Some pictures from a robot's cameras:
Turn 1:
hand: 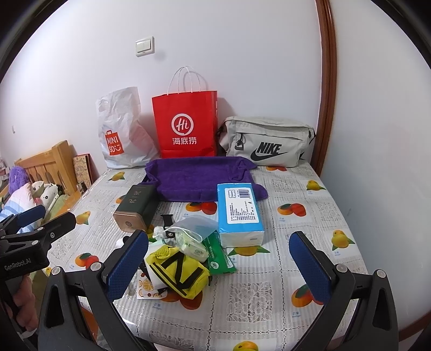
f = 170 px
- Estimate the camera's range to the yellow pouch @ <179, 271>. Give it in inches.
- About 9.7 inches.
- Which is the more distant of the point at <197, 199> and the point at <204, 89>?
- Probably the point at <204, 89>.
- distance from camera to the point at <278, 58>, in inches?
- Depth: 20.4 inches.
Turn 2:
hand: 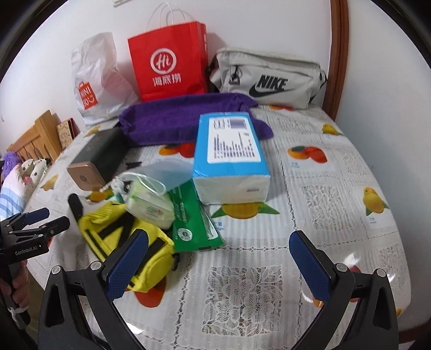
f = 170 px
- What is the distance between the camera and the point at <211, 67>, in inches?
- It's about 18.2 inches away.
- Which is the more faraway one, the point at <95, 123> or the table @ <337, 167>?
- Farther: the point at <95, 123>
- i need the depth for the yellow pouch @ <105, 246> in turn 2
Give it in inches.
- It's about 5.2 inches away.
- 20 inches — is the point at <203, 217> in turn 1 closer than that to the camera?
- yes
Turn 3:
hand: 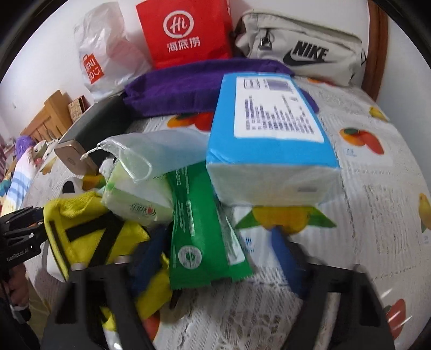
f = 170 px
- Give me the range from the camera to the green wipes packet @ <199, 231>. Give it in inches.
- 4.5 inches, roughly.
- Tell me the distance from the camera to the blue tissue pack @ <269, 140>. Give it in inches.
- That's 3.9 inches.
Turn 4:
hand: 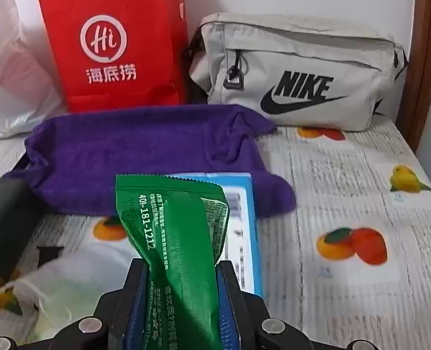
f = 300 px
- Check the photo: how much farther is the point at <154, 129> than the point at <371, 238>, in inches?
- Roughly 7.2 inches.
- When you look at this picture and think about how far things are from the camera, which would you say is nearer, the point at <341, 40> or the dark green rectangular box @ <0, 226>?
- The dark green rectangular box @ <0, 226> is closer to the camera.
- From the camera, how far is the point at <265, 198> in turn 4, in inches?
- It's 13.3 inches away.
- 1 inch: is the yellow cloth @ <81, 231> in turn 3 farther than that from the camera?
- yes
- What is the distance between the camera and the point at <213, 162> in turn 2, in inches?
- Around 7.6 inches.
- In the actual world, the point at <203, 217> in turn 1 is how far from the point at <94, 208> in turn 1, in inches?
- 14.5 inches
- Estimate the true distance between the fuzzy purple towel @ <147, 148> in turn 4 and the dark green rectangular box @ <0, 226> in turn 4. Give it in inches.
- Estimated: 9.6 inches.
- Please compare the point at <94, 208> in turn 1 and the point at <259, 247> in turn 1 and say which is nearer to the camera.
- Looks like the point at <259, 247> in turn 1.
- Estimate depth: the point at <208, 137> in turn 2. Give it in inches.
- Estimated at 9.0 inches.
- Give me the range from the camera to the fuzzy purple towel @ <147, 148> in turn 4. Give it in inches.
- Somewhere near 17.5 inches.
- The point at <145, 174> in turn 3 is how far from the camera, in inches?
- Roughly 4.2 inches.
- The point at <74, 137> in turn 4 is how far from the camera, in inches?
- It's 18.6 inches away.
